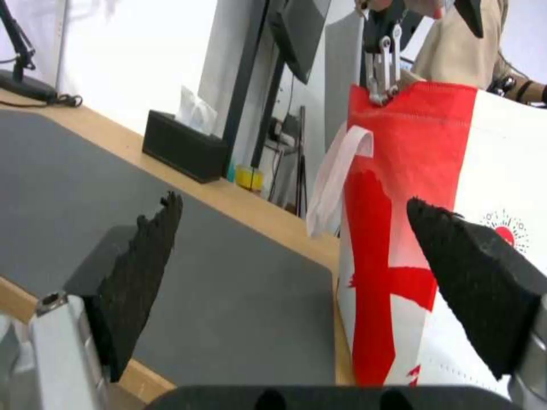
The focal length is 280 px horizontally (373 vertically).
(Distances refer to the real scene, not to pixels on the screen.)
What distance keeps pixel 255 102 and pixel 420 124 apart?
1.205 m

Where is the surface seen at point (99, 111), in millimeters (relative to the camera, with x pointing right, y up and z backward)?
(-647, 266, -1051)

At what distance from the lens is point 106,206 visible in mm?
477

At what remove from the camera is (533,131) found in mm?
243

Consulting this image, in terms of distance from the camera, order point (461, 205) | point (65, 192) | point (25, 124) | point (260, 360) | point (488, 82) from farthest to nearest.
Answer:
point (488, 82)
point (25, 124)
point (65, 192)
point (260, 360)
point (461, 205)

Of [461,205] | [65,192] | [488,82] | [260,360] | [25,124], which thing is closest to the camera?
[461,205]

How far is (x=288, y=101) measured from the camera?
2.964 m

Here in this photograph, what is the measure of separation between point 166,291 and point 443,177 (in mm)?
339

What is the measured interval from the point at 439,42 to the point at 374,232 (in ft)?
3.270

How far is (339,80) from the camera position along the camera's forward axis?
1.847 m

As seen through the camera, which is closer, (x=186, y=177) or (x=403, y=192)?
(x=403, y=192)

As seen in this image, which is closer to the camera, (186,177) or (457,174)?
(457,174)

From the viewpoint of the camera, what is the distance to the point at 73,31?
1.018 m

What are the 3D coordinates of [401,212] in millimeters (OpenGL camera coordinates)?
(134, -5, -288)

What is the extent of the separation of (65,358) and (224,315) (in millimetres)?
336

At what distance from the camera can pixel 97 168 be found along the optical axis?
1.937ft

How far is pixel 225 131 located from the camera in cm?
111.4

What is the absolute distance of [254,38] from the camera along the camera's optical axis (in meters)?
1.027

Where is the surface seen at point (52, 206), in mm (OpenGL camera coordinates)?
(-334, 0, -427)

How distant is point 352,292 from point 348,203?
88 mm

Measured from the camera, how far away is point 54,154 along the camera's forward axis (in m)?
0.574

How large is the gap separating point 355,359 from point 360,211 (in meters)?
0.140

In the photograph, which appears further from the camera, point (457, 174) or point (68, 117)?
point (68, 117)
